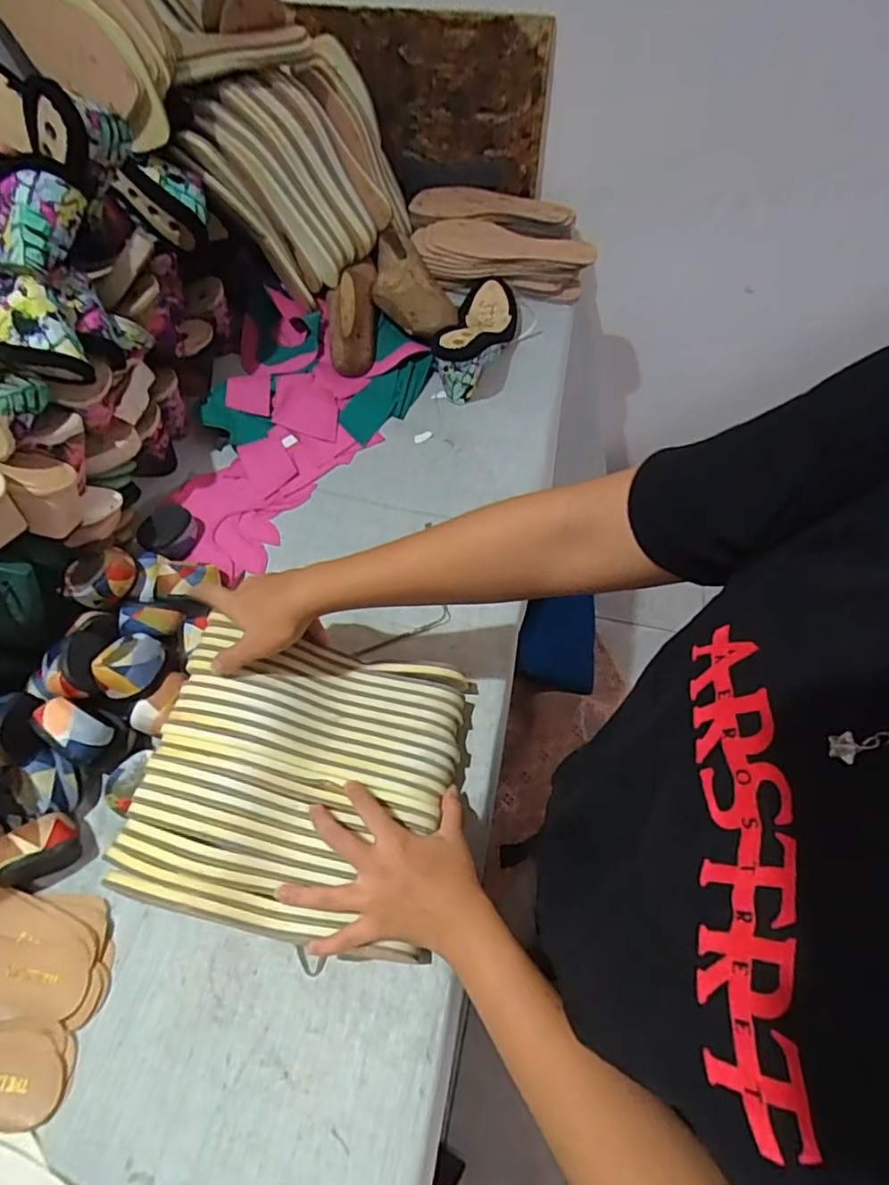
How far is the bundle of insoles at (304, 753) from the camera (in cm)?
49.7
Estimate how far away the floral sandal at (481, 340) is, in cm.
78.3
